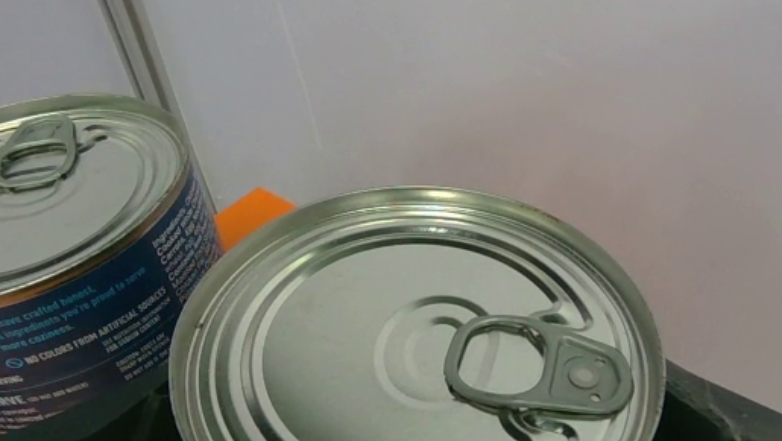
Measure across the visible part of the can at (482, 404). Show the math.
Actual span ≈ 7.5 cm
Edge pixels: (173, 404), (661, 404)
Span in pixels = 661 − 173 = 488 px
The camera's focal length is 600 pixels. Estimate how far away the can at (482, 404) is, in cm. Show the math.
Depth = focal length × actual span ÷ span in pixels = 600 × 7.5 ÷ 488 = 9.2 cm
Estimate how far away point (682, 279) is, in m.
0.405
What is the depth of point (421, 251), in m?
0.114
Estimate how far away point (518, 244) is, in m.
0.114
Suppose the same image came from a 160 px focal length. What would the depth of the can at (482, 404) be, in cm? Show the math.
Depth = focal length × actual span ÷ span in pixels = 160 × 7.5 ÷ 488 = 2.5 cm
